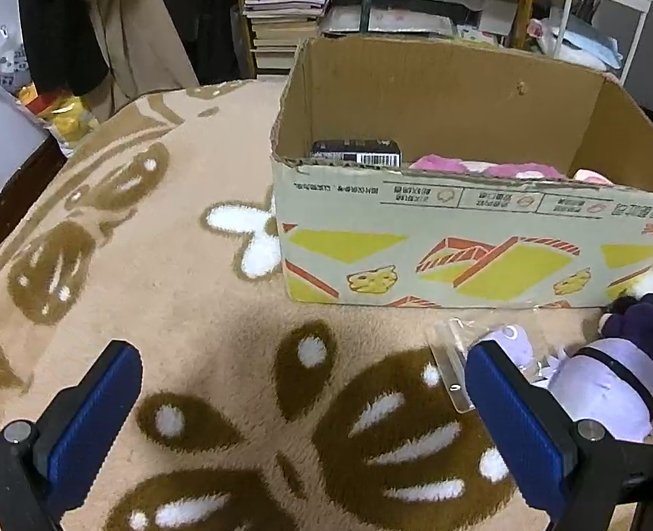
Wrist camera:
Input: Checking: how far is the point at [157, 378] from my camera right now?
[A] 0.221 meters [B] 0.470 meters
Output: A
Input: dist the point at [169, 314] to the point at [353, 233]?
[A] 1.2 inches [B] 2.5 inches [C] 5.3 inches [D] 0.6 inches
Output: C
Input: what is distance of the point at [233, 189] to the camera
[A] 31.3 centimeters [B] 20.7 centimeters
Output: A
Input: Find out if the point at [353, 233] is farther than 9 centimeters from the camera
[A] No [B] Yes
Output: B
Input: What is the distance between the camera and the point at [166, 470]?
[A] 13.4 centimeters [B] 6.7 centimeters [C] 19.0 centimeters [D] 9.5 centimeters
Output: C
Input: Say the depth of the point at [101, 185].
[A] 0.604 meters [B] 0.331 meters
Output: B
